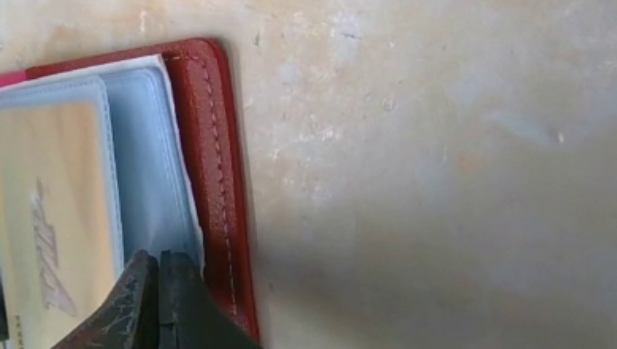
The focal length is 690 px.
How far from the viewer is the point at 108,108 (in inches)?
5.68

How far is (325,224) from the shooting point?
0.134m

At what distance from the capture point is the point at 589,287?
113mm

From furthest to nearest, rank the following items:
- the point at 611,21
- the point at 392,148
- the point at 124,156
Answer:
the point at 124,156 > the point at 392,148 > the point at 611,21

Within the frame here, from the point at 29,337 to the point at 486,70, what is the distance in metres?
0.134

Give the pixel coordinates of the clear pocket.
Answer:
[154,165]

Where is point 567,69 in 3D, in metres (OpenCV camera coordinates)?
(0.037, -0.016, 0.109)

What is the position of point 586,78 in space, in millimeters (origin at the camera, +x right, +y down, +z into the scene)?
(39, -14, 107)

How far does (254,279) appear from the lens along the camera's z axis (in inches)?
5.75

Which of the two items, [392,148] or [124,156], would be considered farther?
[124,156]

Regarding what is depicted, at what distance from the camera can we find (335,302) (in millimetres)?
136

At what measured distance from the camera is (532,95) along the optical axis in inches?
4.40

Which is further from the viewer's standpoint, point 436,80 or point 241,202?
point 241,202

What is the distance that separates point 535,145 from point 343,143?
3.3cm

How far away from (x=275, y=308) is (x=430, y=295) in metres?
0.034

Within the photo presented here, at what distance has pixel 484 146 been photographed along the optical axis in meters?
0.117

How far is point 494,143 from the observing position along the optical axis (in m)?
0.116

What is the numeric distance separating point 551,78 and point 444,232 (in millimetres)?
30
